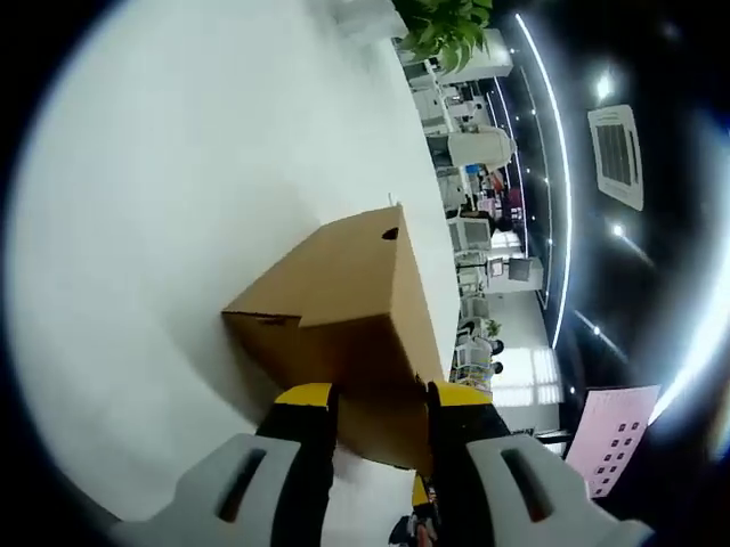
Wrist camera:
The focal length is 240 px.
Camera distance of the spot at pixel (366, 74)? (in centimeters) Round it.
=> About 40 centimeters.
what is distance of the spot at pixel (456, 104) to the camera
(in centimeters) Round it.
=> About 416 centimeters.
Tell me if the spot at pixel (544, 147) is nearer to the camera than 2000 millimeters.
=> No.
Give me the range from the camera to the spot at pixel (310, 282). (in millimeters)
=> About 135 millimeters.
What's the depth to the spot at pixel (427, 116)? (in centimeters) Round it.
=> About 245 centimeters.
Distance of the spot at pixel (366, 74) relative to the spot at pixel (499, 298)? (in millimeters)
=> About 6881 millimeters.
